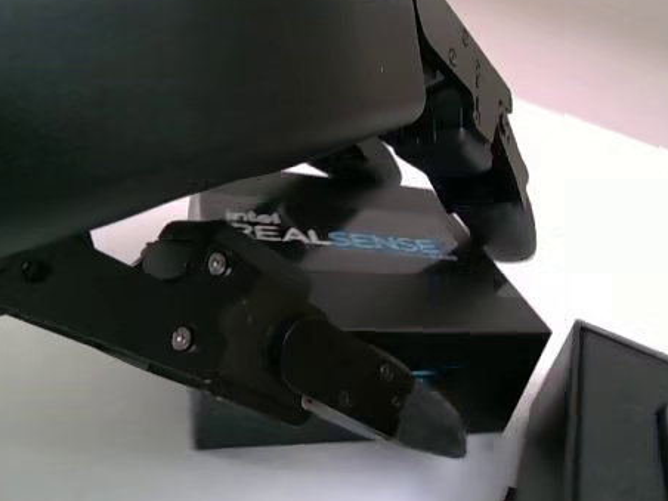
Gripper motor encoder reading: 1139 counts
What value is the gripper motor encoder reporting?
The gripper motor encoder reads 1139 counts.
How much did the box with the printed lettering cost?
Can't tell from the photo.
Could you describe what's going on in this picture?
Dark gripper fingers reach over a black box printed with the words Intel RealSense. The box sits on a pale surface, and another dark, boxy object is partly visible at the lower right.
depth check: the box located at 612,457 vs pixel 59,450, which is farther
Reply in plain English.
Pixel 59,450 sits farther back.
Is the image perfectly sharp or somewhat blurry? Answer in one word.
Blurry
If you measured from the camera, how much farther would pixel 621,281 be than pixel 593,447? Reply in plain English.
141 millimetres more distance.
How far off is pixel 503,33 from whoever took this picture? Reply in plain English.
Approximately 470 millimetres.
